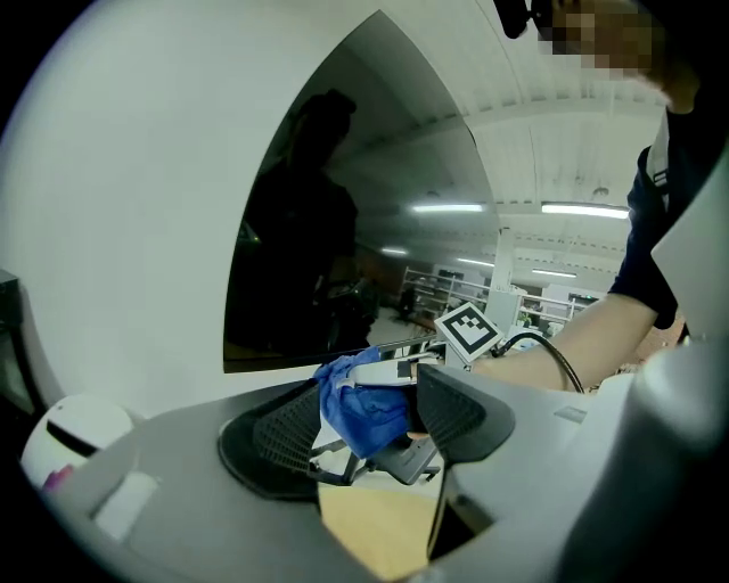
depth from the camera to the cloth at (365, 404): 16.7 cm
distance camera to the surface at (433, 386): 7.8 cm
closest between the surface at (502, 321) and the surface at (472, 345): the surface at (472, 345)
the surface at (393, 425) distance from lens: 15.4 cm
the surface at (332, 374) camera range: 19.3 cm
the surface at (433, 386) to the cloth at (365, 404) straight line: 12.4 cm
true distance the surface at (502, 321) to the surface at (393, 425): 292.6 cm
